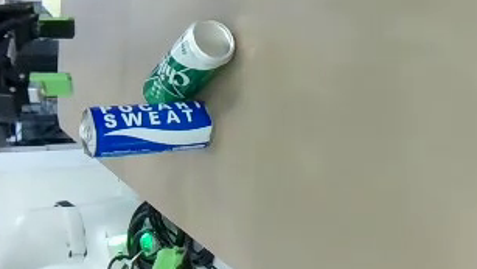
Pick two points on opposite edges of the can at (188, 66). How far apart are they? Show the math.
Real size ≈ 4.4 cm
Endpoints: (171, 50), (205, 82)
Apparent size = √((205 - 171)² + (82 - 50)²) = 47 px
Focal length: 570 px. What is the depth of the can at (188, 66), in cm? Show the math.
Depth = focal length · real size / apparent size = 570 · 4.4 / 47 = 53.4 cm
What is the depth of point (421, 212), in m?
0.346
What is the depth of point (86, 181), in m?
1.713
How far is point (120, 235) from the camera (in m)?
0.861
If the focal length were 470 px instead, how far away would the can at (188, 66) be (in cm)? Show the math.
Depth = focal length · real size / apparent size = 470 · 4.4 / 47 = 44.0 cm
